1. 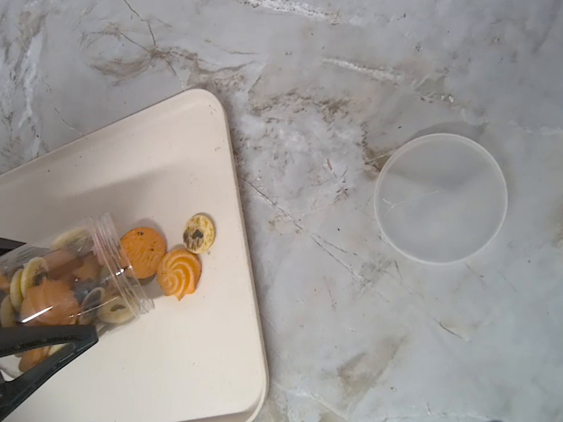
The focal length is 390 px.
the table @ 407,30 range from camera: 29.9 centimeters
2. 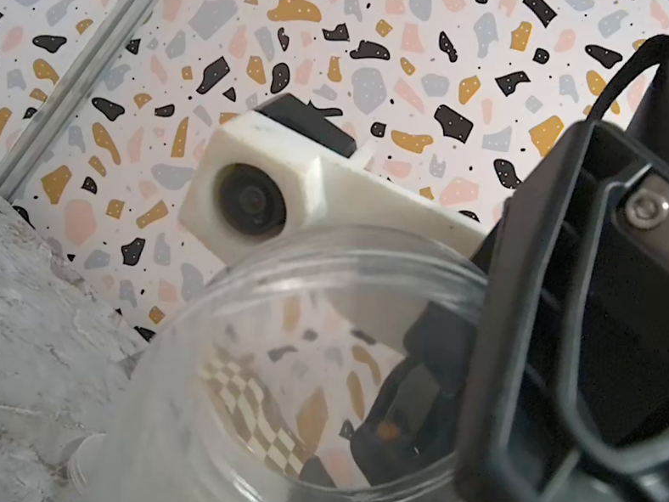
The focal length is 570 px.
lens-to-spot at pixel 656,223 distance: 9.5 centimeters
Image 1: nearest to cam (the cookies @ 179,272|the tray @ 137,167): The cookies
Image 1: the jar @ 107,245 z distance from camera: 28.5 centimeters
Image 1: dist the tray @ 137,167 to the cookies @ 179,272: 11.4 centimeters
